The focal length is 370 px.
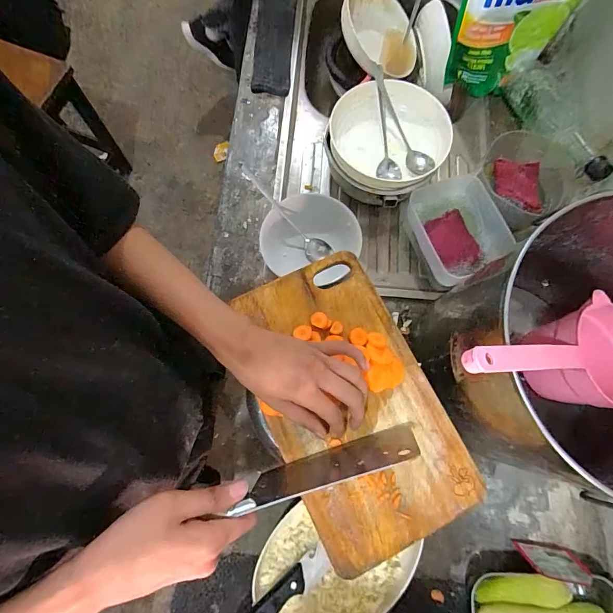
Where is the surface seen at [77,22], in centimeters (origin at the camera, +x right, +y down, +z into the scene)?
(-122.1, -151.1, 194.7)

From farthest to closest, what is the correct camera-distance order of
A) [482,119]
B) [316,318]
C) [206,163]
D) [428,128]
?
[206,163], [482,119], [428,128], [316,318]

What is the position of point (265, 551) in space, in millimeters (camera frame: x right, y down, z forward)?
(-54, 322, 481)

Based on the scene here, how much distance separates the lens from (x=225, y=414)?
555 mm

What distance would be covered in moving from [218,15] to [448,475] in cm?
164.0

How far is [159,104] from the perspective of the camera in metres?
1.693

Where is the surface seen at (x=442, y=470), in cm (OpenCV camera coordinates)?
(14.3, 17.3, 38.7)

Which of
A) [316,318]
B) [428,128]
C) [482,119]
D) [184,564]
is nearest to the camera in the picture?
[184,564]

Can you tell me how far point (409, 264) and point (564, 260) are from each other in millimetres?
221

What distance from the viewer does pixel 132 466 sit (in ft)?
1.075

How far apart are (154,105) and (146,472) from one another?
1822mm

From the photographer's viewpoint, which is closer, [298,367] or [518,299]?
[298,367]

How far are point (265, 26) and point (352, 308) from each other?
712 mm

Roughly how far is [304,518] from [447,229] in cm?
48.7

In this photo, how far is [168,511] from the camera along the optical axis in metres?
0.288

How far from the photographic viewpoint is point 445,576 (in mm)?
498

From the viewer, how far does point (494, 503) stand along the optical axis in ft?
1.722

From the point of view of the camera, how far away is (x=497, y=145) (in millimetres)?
655

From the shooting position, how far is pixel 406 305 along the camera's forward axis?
1.975ft

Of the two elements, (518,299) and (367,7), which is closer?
(518,299)

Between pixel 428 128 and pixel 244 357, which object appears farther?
pixel 428 128

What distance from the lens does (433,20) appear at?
2.619 feet

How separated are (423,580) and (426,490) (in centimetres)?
22.2
